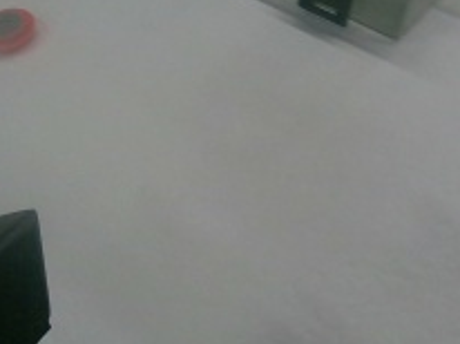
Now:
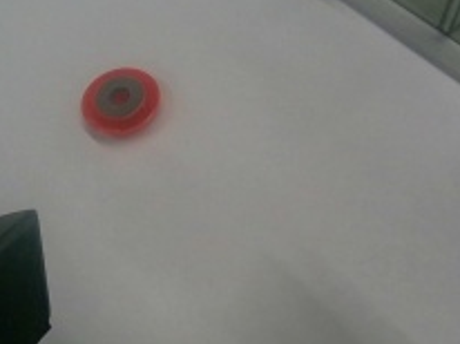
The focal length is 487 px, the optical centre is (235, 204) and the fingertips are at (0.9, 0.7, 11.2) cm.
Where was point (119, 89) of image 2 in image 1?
[6, 20]
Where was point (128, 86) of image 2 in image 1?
[12, 18]
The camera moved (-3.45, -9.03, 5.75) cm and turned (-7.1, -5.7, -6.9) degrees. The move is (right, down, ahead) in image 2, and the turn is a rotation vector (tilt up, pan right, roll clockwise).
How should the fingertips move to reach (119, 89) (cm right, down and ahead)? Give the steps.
In image 1: (6, 20)
Lens distortion: small
With the camera's turn undone = (6, 20) rotated by (7.1, 5.7, 6.9) degrees = (79, -68)
Disparity in y = -68 - 89 = -157 px
Pixels from centre = -68 - 204 = -272 px
Depth = (focal length * move down - pixels from centre * move ahead) / disparity = (487 * (-9.03) - (-272) * 5.75) / (-157) = (-4397.61 - (-1564)) / (-157) = -2833.61 / (-157) = 18.0 cm
Right of the camera = (x - centre x) * depth / focal length = (119 - 235) * 18.0 / 487 = -4.3 cm
Down from the camera = (y - centre y) * depth / focal length = (89 - 204) * 18.0 / 487 = -4.3 cm
From the fingertips = (right, down, depth) - fingertips = (-4.3, -4.3, 18.0) - (0.9, 0.7, 11.2) = (-5.2, -5.0, 6.8) cm
Would the fingertips close on that exact spot? no
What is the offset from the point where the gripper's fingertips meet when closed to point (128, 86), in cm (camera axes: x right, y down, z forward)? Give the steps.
In image 1: (12, 18)
Lens distortion: small
With the camera's turn undone = (12, 18) rotated by (7.1, 5.7, 6.9) degrees = (85, -70)
Disparity in y = -70 - 86 = -156 px
Pixels from centre = -70 - 204 = -274 px
Depth = (focal length * move down - pixels from centre * move ahead) / disparity = (487 * (-9.03) - (-274) * 5.75) / (-156) = (-4397.61 - (-1575.5)) / (-156) = -2822.11 / (-156) = 18.1 cm
Right of the camera = (x - centre x) * depth / focal length = (128 - 235) * 18.1 / 487 = -4.0 cm
Down from the camera = (y - centre y) * depth / focal length = (86 - 204) * 18.1 / 487 = -4.4 cm
From the fingertips = (right, down, depth) - fingertips = (-4.0, -4.4, 18.1) - (0.9, 0.7, 11.2) = (-4.9, -5.1, 6.9) cm
Would the fingertips close on that exact spot? no
